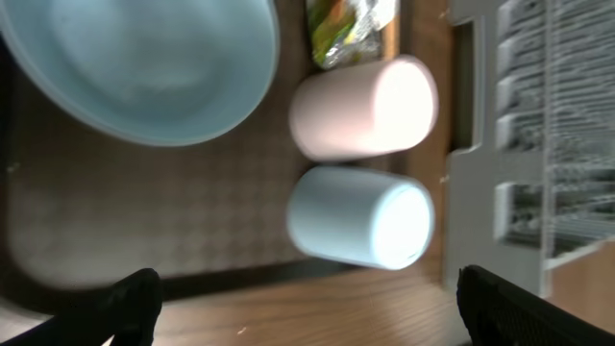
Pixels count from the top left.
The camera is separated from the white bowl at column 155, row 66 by 187 millimeters.
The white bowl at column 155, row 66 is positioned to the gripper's left.
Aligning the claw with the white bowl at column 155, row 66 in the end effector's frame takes 93 millimeters left and 48 millimeters up.
